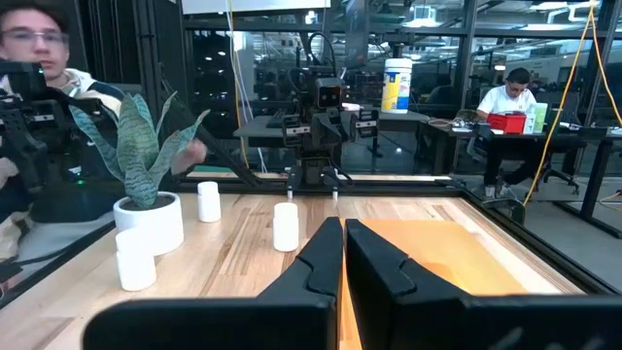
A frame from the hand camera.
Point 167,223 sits 48.7 cm from the camera.
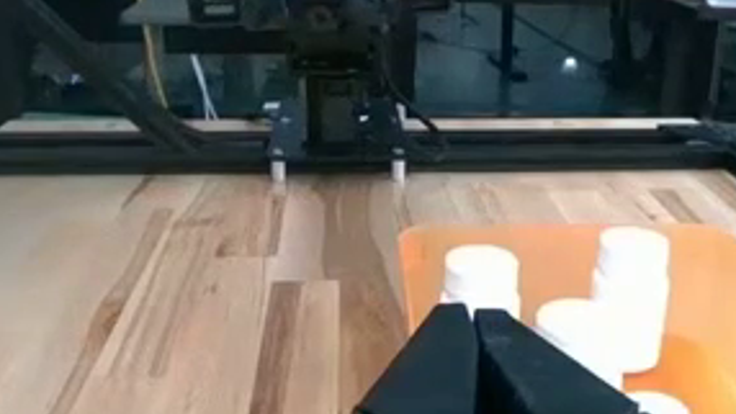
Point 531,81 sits 319.9 cm from the camera.
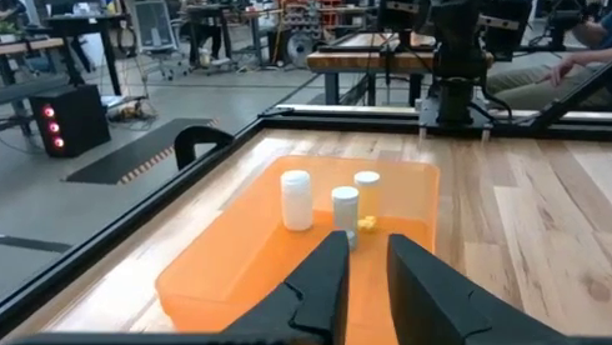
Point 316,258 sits 8.5 cm from the camera.
